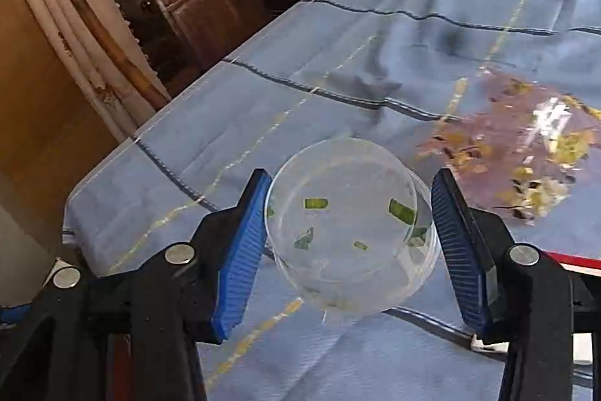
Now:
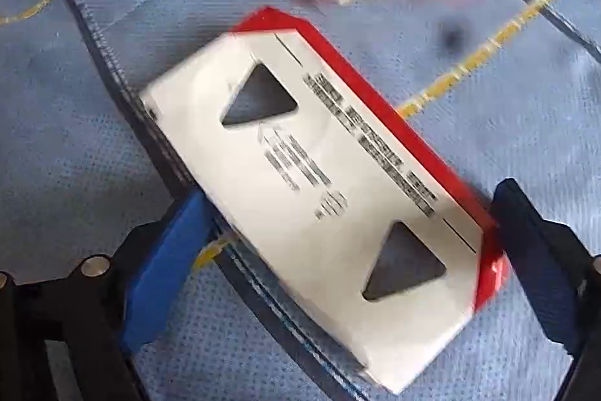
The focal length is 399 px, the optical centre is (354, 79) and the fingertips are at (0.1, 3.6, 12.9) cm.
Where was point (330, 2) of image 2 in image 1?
[538, 219]
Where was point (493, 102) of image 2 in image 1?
out of view
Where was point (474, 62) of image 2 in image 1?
out of view
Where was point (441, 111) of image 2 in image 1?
out of view
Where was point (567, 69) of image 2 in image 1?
out of view
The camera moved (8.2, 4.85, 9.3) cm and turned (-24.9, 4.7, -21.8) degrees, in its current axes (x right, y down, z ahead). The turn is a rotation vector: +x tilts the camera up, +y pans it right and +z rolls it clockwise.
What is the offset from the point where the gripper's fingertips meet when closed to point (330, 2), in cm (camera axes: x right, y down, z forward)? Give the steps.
Same point in image 1: (538, 219)
Lens distortion: too large to triangulate
Depth by eye ≈ 16.3 cm
Right of the camera = (x - centre x) · depth / focal length = (330 - 354) · 16.3 / 399 = -1.0 cm
Down from the camera = (y - centre y) · depth / focal length = (2 - 79) · 16.3 / 399 = -3.1 cm
From the fingertips = (right, down, depth) - fingertips = (-1.0, -3.1, 16.3) - (0.1, 3.6, 12.9) = (-1.1, -6.7, 3.4) cm
If I closed now, would that point be between the fingertips? no
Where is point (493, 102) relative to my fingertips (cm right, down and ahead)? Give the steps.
Same point in image 1: out of view, so can't triangulate
Depth by eye ≈ 14.2 cm
Right of the camera ≈ 5.2 cm
Down from the camera ≈ 0.9 cm
From the fingertips = (right, down, depth) - fingertips = (5.2, 0.9, 14.2) - (0.1, 3.6, 12.9) = (5.1, -2.7, 1.3) cm
If I closed now, would that point be between the fingertips? no
